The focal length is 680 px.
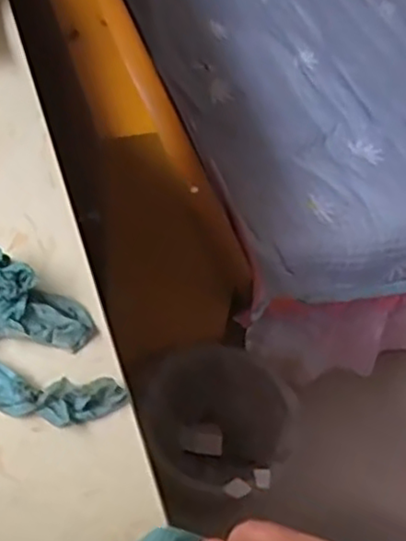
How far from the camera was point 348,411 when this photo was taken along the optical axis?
150.6 centimetres

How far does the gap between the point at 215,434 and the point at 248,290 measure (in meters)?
0.399

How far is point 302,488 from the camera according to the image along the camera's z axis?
4.910 feet

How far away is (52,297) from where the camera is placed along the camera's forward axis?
52.8cm

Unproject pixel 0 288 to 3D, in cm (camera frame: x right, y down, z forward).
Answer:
(-14.9, 1.4, 49.5)

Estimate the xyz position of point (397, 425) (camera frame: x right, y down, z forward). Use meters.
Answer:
(0.421, 0.335, 1.530)

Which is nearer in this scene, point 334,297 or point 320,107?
point 334,297

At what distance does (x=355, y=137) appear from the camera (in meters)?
1.437

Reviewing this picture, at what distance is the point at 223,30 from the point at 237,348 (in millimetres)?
810

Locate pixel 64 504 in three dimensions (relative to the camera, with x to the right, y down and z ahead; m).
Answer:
(-0.089, 0.150, 0.442)

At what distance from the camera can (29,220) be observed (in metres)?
0.589

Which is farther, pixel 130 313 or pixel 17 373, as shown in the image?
pixel 130 313

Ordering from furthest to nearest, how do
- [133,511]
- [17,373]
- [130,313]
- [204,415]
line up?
[204,415] → [130,313] → [17,373] → [133,511]

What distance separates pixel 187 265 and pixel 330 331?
43.3 centimetres

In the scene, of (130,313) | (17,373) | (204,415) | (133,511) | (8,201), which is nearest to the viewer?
(133,511)

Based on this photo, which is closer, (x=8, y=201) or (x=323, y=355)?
(x=8, y=201)

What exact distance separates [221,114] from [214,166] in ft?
0.547

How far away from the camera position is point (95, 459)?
46.0 centimetres

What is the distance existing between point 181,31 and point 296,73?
29.8 centimetres

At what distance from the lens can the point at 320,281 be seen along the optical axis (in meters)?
1.308

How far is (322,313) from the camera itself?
135.9cm

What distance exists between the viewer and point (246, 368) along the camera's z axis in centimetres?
137.6

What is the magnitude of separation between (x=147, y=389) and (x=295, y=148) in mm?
571
